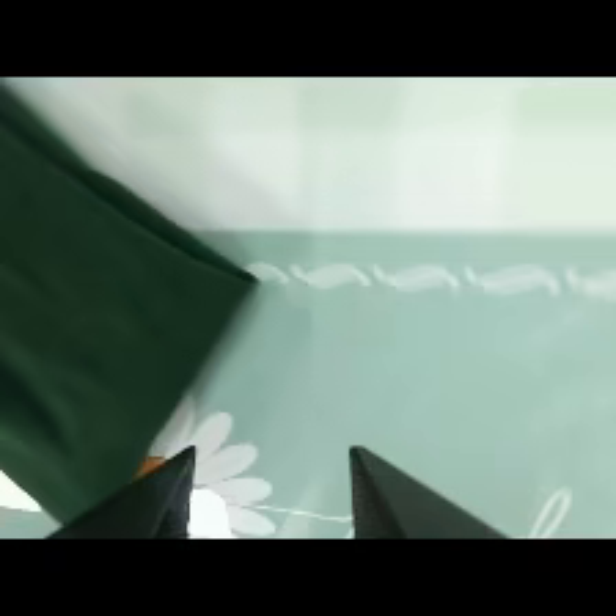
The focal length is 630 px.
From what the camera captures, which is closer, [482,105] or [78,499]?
[482,105]

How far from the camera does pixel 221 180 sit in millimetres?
267

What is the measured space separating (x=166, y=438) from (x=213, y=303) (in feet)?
0.27

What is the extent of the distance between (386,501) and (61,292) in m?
0.21

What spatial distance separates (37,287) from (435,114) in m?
0.20

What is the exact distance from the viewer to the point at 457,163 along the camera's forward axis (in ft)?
0.76

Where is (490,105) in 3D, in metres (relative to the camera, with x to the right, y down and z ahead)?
(0.079, -0.083, 0.223)

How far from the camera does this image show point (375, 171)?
0.797ft

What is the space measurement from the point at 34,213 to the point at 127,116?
69 millimetres

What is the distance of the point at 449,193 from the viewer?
0.24 m

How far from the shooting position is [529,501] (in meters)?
0.26

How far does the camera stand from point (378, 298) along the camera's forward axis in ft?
0.84

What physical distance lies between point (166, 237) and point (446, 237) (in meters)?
0.12

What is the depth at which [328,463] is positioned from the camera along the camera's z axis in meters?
0.29

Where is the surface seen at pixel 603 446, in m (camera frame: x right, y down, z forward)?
(0.127, 0.040, 0.240)

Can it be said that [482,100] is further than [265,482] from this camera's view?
No

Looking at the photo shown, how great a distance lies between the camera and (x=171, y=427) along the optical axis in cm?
31.9

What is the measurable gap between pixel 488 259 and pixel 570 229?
29 millimetres

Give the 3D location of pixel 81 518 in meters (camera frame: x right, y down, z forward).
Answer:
(-0.041, 0.039, 0.140)

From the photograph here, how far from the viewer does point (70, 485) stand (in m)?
0.34

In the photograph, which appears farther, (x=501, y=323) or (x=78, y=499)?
(x=78, y=499)
